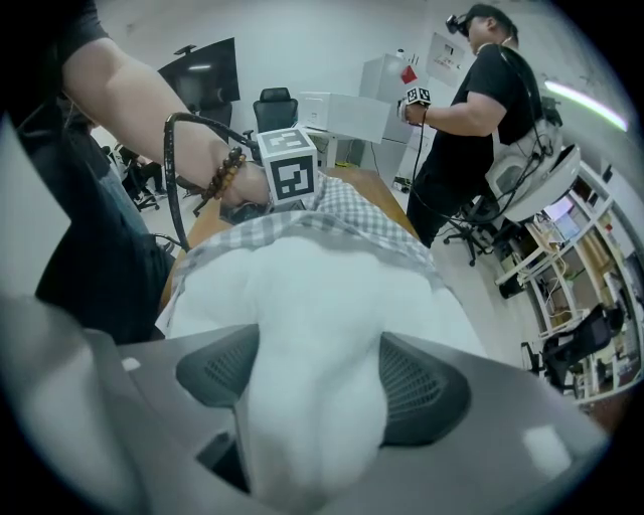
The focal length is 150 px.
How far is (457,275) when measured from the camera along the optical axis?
1244 millimetres

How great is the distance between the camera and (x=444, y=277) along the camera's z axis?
1224 millimetres

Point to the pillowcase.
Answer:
(332, 217)
